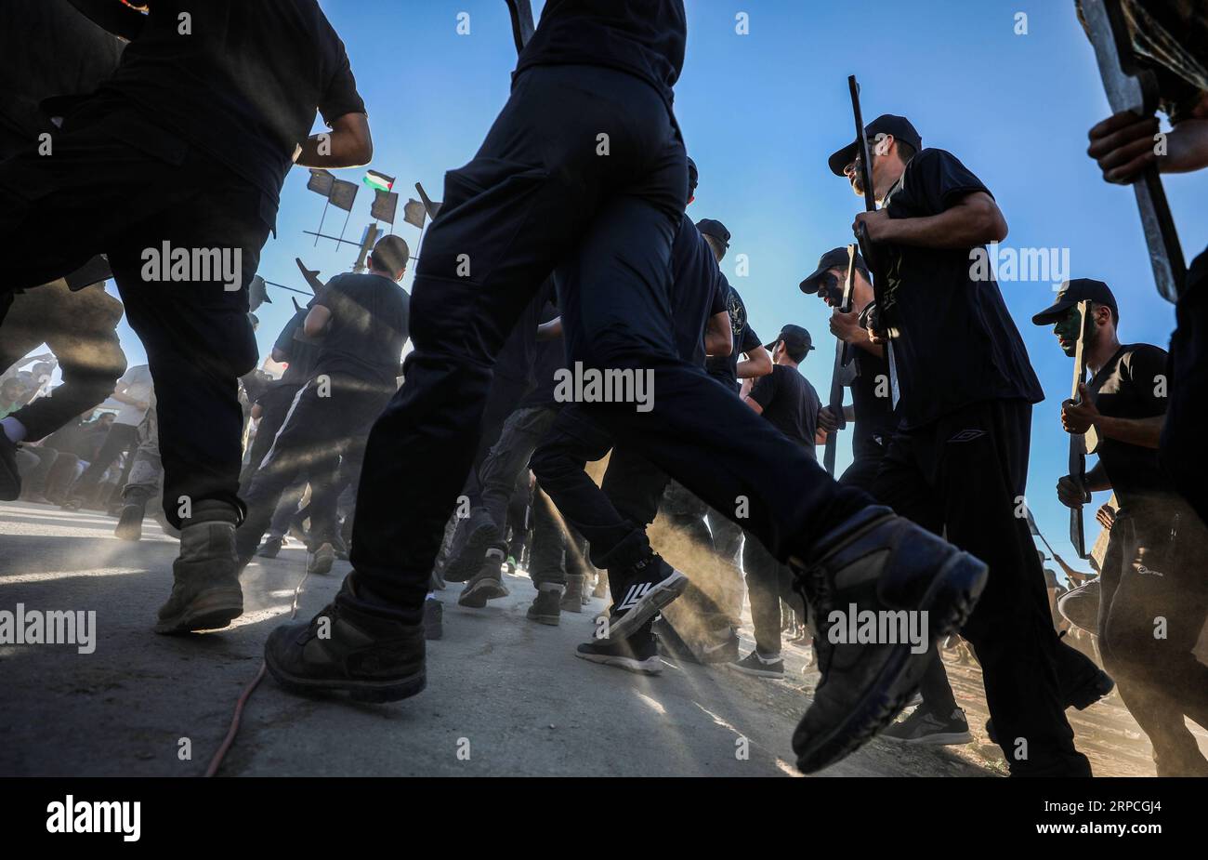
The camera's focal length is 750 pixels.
the black t-shirt at (x=947, y=307) observed depth (metres): 1.5
distance point (x=1172, y=734) to the black trousers at (x=600, y=317) (metres): 1.8
foreground pick, the black trousers at (x=600, y=317) vs the black cap at (x=871, y=134): black trousers
viewer distance to point (x=334, y=354) (metres): 3.0
point (x=906, y=492) z distance from camera (metres): 1.7
